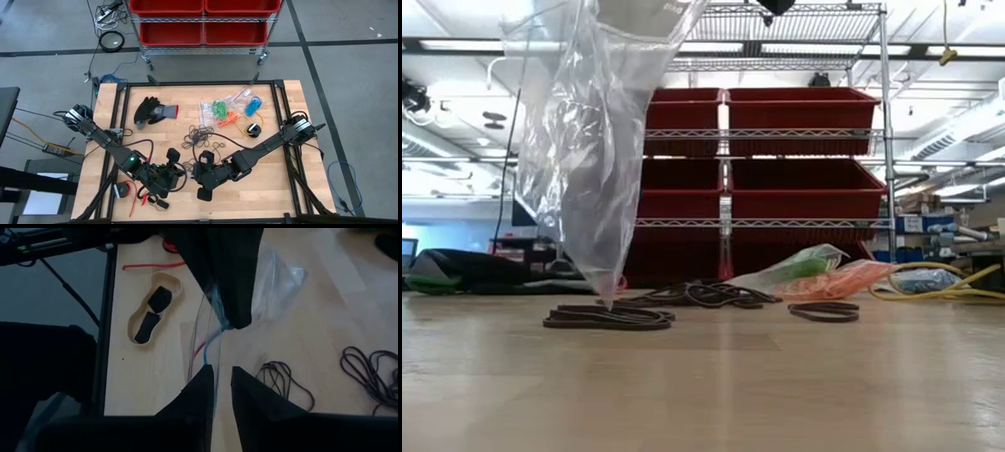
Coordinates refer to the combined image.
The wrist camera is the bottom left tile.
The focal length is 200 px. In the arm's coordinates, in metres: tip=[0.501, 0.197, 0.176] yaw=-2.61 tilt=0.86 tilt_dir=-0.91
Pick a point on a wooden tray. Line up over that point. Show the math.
Wooden tray: pixel (152, 312)
Going straight down, the gripper lands at: (228, 418)
Offset right in the image: about -0.113 m
Offset up in the image: about 0.164 m
Image right, in the arm's axes = (cos(yaw), sin(yaw)) = (cos(-2.61), sin(-2.61)) = (-0.862, -0.507)
Image up, in the arm's axes = (-sin(yaw), cos(yaw)) = (0.507, -0.862)
Move = offset right * image right + offset up * image up = -0.113 * (-0.862, -0.507) + 0.164 * (0.507, -0.862) = (0.181, -0.084) m
Goal = tip + move = (0.501, 0.197) + (0.181, -0.084) = (0.682, 0.113) m
Length of the move = sqrt(0.181^2 + (-0.084)^2) = 0.200 m
Lined up before the move (within 0.02 m)? 0.200 >= 0.02, so no
